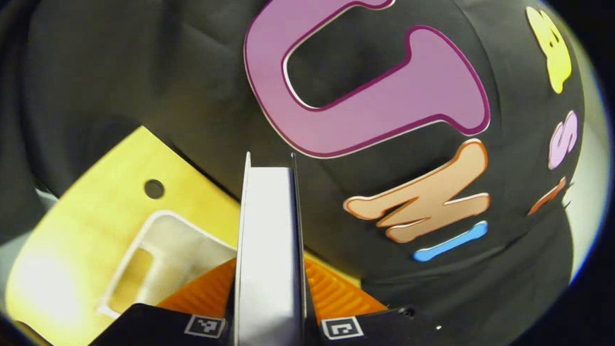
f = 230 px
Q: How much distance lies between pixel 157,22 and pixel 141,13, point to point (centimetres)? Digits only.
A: 3.7
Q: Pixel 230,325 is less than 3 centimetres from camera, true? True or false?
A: False
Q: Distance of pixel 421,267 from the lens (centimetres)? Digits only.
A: 68.7
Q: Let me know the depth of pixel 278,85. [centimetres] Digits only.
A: 31.2
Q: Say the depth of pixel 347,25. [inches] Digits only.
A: 8.9
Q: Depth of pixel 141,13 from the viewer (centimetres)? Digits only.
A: 18.8
